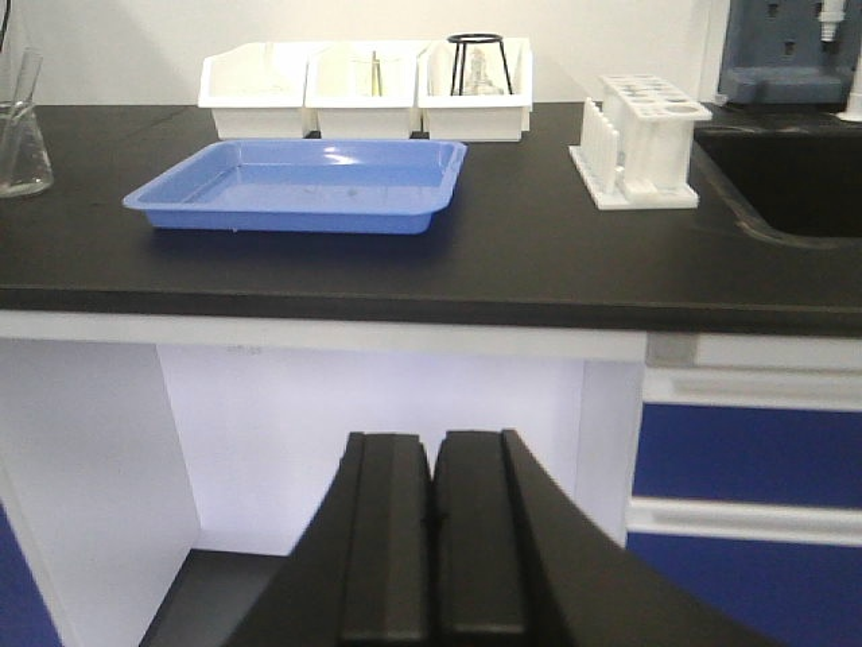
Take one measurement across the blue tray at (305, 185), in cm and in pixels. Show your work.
Actual size ≈ 32.7 cm
Opposite edges: (147, 183), (453, 187)
Apparent size = √((453 - 147)² + (187 - 183)²) = 306 px
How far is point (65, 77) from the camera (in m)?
1.26
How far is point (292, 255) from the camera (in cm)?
61.4
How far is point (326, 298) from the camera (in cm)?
54.1
